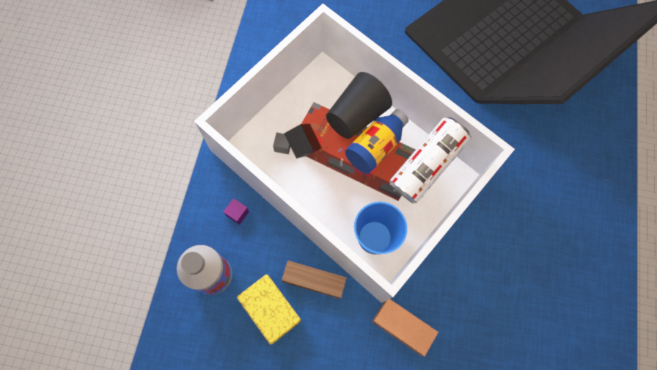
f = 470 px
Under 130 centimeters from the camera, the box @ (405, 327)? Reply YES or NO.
YES
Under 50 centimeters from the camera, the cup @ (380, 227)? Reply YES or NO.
NO
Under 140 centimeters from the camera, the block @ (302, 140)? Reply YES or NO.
YES
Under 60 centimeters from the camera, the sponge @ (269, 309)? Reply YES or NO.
NO
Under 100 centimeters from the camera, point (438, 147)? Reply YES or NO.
YES
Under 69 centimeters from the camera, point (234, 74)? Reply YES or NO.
NO
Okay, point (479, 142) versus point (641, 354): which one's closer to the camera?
The closer one is point (479, 142).
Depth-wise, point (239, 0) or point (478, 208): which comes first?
Looks like point (478, 208).
